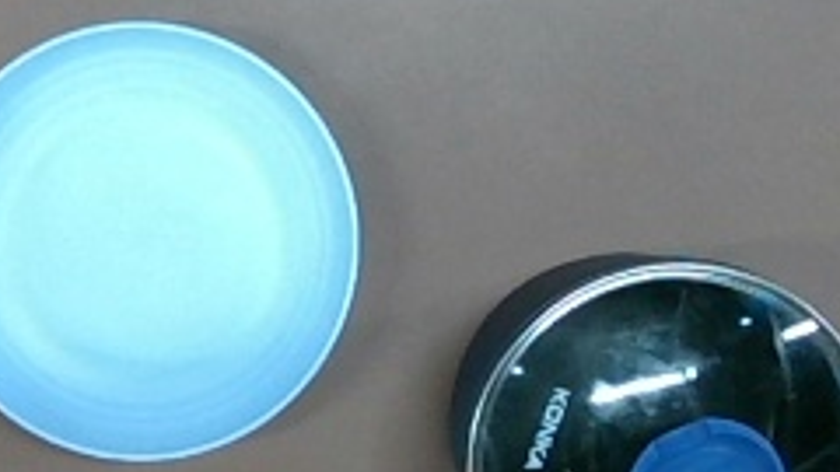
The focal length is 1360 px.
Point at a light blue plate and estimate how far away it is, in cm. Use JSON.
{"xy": [141, 197], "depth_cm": 63.1}
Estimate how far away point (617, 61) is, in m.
0.622
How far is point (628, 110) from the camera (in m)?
0.625
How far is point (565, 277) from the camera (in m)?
0.609
